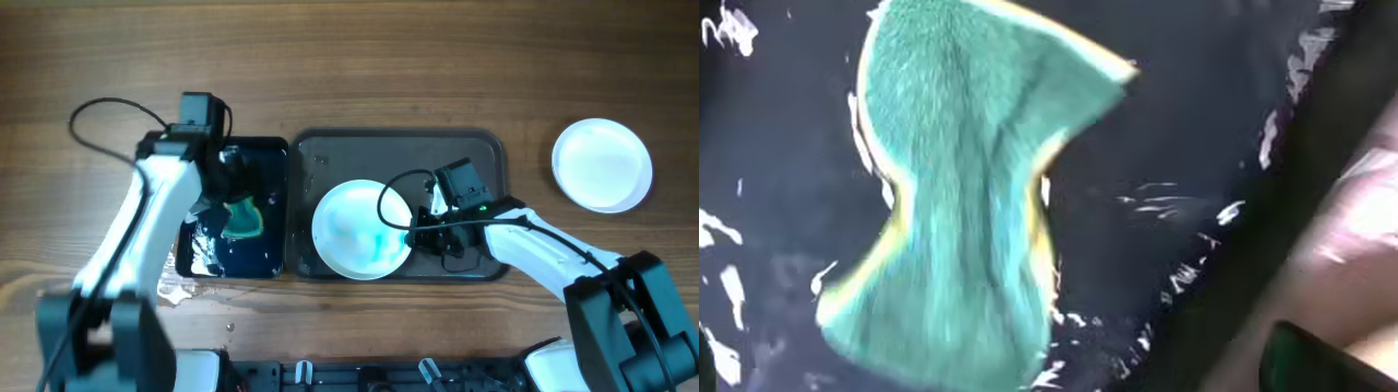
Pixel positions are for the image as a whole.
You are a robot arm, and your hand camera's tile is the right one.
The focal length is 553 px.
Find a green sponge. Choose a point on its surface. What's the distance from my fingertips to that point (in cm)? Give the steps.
Where the fingertips would meet: at (983, 353), depth: about 9.5 cm
Green sponge: at (961, 207), depth: about 15.1 cm
Ahead = object depth - fingertip depth = 15.1 - 9.5 = 5.6 cm
Right of the fingertips: about -0.6 cm
Down from the fingertips: about -2.0 cm
Straight-line distance = sqrt(ahead^2 + right^2 + down^2) = sqrt(5.6^2 + (-0.6)^2 + (-2.0)^2) = 6.0 cm
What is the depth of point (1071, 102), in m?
0.144
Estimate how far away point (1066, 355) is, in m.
0.198
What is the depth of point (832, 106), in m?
0.168
